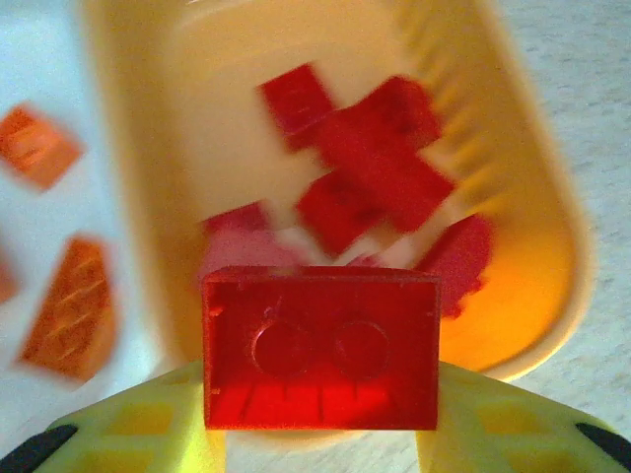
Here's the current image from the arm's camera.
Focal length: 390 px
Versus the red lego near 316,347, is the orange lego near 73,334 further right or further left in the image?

left

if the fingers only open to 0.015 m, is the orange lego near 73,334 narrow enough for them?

no

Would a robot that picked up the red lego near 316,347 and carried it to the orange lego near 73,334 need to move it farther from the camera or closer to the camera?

farther

